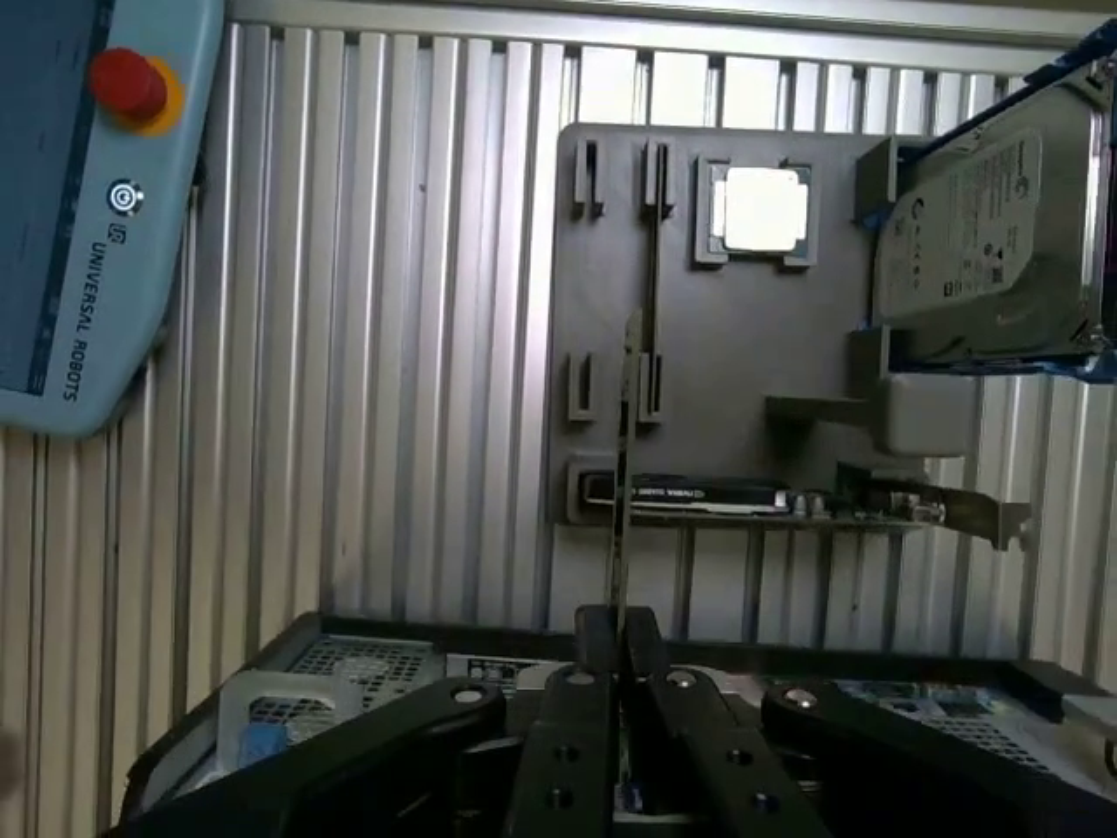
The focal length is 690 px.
If a strip of tape covers one side edge of the picture far enough to hide the hard drive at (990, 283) but not the square silver processor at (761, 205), which edge is it on: right or left?

Right

Would a gripper starting at the right edge of the image have less or more risk of hitting the hard drive than one at the left edge?

More

Does moving the square silver processor to the image centre require increasing its x-coordinate?

No

